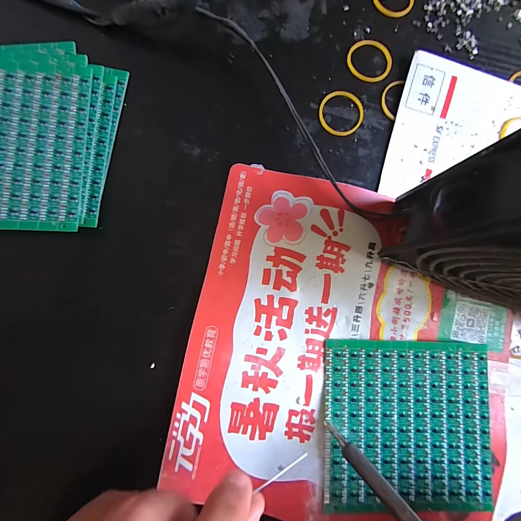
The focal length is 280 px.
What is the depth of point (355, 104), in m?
0.187
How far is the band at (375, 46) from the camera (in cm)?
19.4
